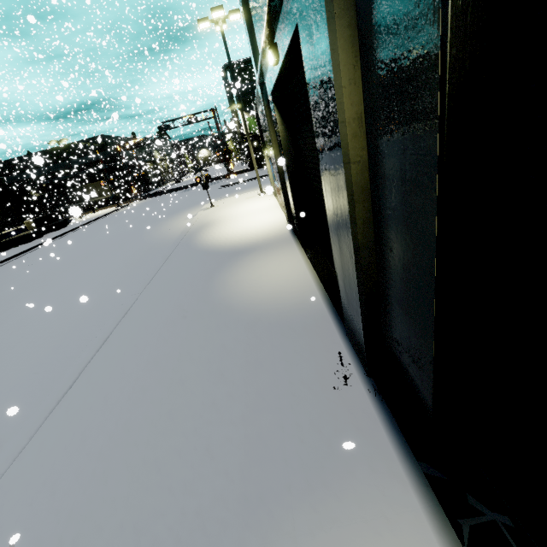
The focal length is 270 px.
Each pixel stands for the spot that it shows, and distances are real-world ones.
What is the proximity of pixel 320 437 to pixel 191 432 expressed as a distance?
5.42 ft

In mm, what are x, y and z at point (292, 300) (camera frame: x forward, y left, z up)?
(5789, -407, -570)

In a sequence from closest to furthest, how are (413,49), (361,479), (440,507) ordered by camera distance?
(413,49), (440,507), (361,479)

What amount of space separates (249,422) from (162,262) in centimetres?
820

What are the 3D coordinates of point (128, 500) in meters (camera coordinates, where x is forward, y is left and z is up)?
(2.94, 1.56, -2.44)

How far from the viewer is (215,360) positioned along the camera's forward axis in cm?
466

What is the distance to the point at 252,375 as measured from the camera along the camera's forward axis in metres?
4.14

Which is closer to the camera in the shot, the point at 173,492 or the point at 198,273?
the point at 173,492

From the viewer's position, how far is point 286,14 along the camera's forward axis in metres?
4.05

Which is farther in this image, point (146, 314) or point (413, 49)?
point (146, 314)

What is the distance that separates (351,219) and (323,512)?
8.93 feet

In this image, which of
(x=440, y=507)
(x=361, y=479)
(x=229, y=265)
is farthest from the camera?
(x=229, y=265)

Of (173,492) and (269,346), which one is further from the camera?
(269,346)

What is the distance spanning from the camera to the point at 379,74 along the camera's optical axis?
193 centimetres

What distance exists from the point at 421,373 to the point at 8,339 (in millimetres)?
10787

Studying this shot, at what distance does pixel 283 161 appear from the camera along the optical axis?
4516 millimetres

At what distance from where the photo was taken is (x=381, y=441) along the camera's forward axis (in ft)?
9.45

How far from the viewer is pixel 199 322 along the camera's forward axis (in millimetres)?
5871

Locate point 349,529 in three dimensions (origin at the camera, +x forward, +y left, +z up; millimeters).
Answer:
(2318, -648, -2170)

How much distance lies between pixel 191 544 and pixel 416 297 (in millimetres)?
2959

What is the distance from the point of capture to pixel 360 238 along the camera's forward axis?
9.09 ft

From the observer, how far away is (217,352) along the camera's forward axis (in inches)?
190

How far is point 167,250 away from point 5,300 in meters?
7.34
